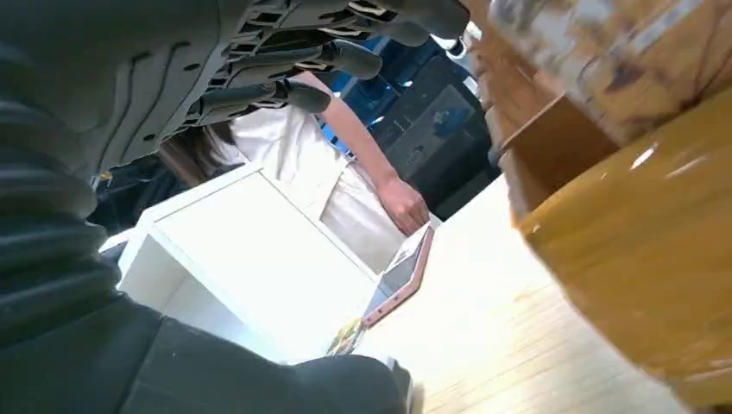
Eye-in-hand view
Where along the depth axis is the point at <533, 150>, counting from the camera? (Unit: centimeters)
Its depth is about 10.8 centimeters.
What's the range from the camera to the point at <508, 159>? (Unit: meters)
0.106 meters or so.
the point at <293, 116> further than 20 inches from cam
yes
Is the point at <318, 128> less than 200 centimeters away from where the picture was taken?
yes
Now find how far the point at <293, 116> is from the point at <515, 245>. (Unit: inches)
24.5 inches or so.
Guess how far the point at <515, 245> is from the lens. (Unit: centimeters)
The camera is 26.6 centimeters from the point at <515, 245>.
